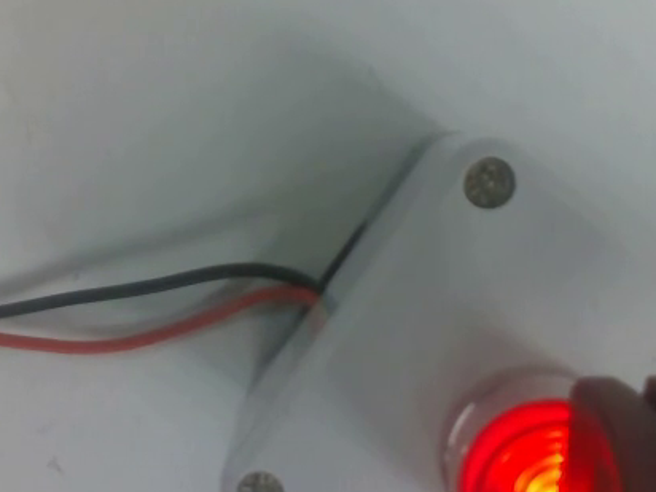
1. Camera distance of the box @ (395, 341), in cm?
14.3 centimetres from the camera.
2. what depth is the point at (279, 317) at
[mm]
212 millimetres.
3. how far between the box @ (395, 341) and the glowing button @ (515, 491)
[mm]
About 27 millimetres apart.
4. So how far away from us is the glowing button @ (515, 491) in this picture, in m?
Around 0.133 metres.
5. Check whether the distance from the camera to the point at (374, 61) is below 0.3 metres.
Yes
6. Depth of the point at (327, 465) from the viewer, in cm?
14.6 centimetres from the camera.
